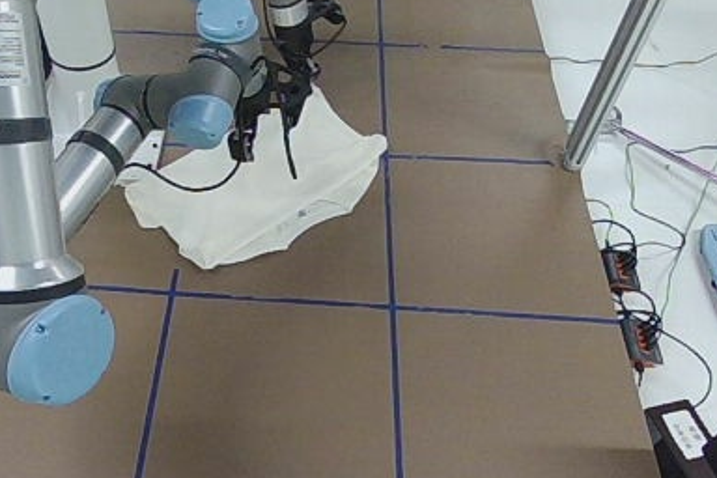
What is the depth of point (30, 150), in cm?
64.5
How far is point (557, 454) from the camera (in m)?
1.070
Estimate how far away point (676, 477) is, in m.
1.101
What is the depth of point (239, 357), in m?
1.169
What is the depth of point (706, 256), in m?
1.411
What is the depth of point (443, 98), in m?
1.578
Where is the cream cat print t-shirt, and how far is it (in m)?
(210, 210), 1.347 m
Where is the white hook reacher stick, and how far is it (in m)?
(617, 122), 1.667 m
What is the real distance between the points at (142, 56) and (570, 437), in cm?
125.7
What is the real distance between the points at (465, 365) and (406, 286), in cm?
18.5
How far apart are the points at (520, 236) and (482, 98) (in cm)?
41.9
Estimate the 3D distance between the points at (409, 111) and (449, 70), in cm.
18.4
